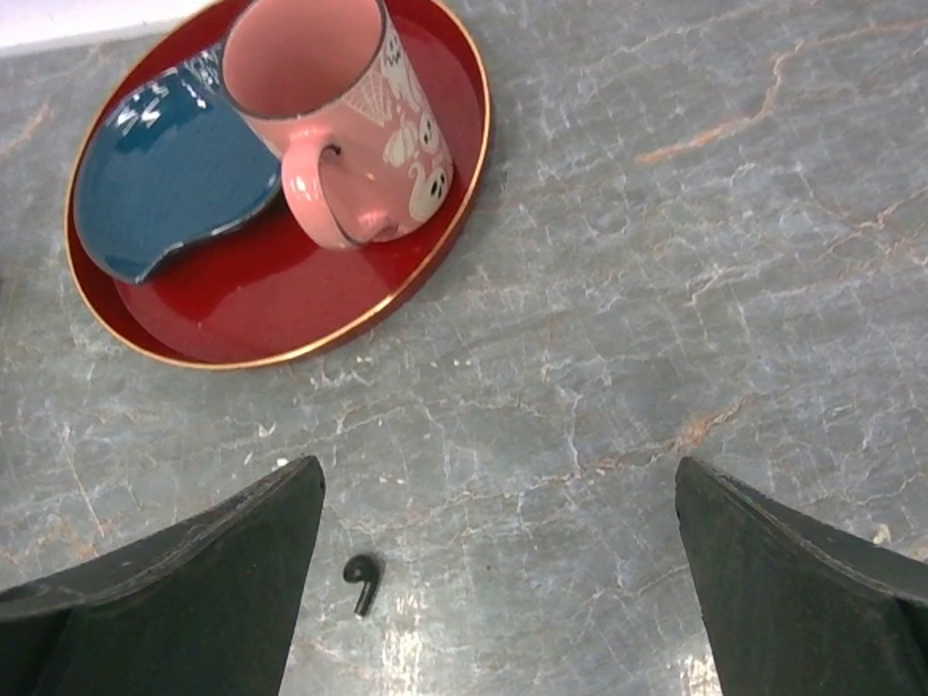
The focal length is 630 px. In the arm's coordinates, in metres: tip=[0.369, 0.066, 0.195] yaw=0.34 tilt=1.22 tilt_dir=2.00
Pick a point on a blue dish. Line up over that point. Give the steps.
Blue dish: pixel (176, 172)
Where the gripper would land: (578, 544)
Offset right in the picture ~ -0.259 m
Offset up in the picture ~ 0.249 m
Picture right, in the arm's axes = (cos(yaw), sin(yaw)) = (cos(0.34), sin(0.34)) = (0.943, 0.333)
Picture up, in the arm's axes = (-sin(yaw), cos(yaw)) = (-0.333, 0.943)
Move = offset right * picture right + offset up * picture up = -0.259 * (0.943, 0.333) + 0.249 * (-0.333, 0.943) = (-0.327, 0.149) m
Target = tip + move = (0.369, 0.066) + (-0.327, 0.149) = (0.042, 0.215) m
Length of the move = sqrt((-0.327)**2 + 0.149**2) = 0.359 m
Lined up to begin with (within 0.02 m)? 0.359 >= 0.02, so no
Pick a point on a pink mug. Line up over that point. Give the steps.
Pink mug: pixel (319, 72)
Where the gripper would land: (578, 544)
Offset right in the picture ~ -0.113 m
Offset up in the picture ~ 0.230 m
Picture right, in the arm's axes = (cos(yaw), sin(yaw)) = (cos(0.34), sin(0.34)) = (0.943, 0.333)
Picture up, in the arm's axes = (-sin(yaw), cos(yaw)) = (-0.333, 0.943)
Move = offset right * picture right + offset up * picture up = -0.113 * (0.943, 0.333) + 0.230 * (-0.333, 0.943) = (-0.183, 0.179) m
Target = tip + move = (0.369, 0.066) + (-0.183, 0.179) = (0.186, 0.245) m
Length of the move = sqrt((-0.183)**2 + 0.179**2) = 0.256 m
Lined up to begin with (within 0.02 m)? 0.256 >= 0.02, so no
